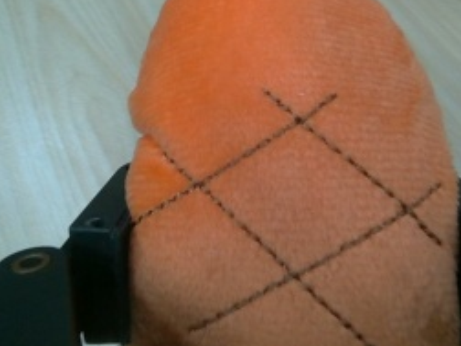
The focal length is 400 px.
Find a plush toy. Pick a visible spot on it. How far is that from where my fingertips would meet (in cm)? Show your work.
Where the fingertips would meet: at (272, 176), depth ≈ 11.2 cm
Plush toy: at (291, 185), depth ≈ 6.7 cm
Forward = object depth − fingertip depth = 6.7 − 11.2 = -4.5 cm
Right of the fingertips ≈ 0.0 cm
Down from the fingertips ≈ -0.1 cm
Distance = √(forward² + right² + down²) = √((-4.5)² + 0.0² + (-0.1)²) = 4.5 cm
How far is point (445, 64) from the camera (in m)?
0.16
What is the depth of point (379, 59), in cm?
7.2
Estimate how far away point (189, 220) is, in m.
0.07
